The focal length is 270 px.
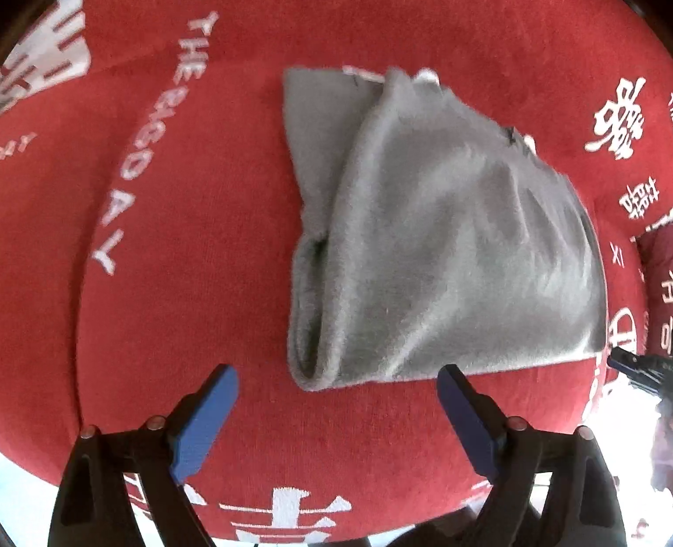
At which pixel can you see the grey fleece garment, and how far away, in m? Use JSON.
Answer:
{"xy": [446, 255], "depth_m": 0.170}

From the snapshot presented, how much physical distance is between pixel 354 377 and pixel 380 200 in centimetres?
11.2

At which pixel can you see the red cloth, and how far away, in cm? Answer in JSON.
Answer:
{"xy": [182, 277], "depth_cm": 15.2}

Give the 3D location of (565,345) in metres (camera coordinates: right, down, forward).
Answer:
(0.236, 0.069, 0.196)

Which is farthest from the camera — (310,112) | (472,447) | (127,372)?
(310,112)

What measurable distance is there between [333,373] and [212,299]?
85 mm

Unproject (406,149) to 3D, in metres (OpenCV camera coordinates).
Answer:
(0.051, -0.091, 0.178)

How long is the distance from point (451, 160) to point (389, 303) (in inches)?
4.85

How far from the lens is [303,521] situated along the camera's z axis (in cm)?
13.9

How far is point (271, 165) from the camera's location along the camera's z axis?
0.179m

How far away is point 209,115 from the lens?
0.608 ft

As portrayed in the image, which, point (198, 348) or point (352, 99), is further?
point (352, 99)

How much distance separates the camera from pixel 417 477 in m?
0.163

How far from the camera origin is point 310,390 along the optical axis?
0.143 meters

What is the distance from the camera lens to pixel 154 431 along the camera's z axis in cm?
5.9

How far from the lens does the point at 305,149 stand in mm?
176

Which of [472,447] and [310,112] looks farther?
[310,112]

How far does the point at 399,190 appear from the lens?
17.2cm

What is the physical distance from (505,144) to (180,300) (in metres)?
0.382
